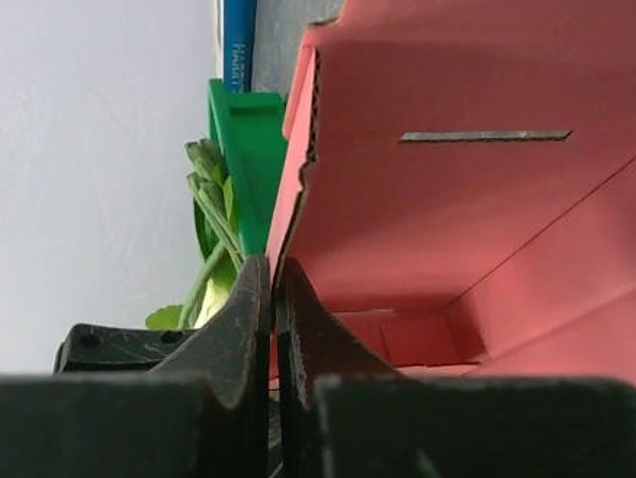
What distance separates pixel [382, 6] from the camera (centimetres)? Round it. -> 8
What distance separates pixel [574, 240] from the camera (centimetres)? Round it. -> 15
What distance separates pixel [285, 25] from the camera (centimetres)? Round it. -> 44
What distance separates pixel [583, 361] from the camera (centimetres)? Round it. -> 16
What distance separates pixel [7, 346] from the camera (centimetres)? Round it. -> 75
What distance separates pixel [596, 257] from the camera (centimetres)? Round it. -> 15
